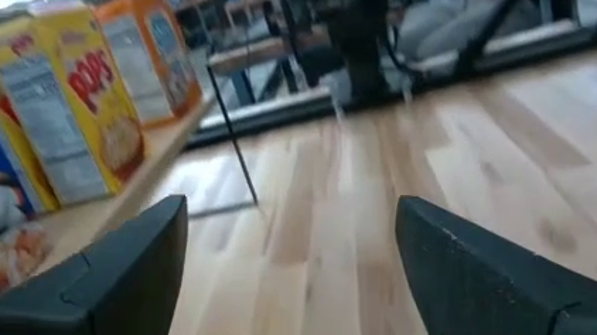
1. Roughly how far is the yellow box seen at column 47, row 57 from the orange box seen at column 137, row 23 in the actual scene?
The distance is about 14.5 centimeters.
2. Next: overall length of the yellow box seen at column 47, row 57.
Probably 11.8 centimeters.
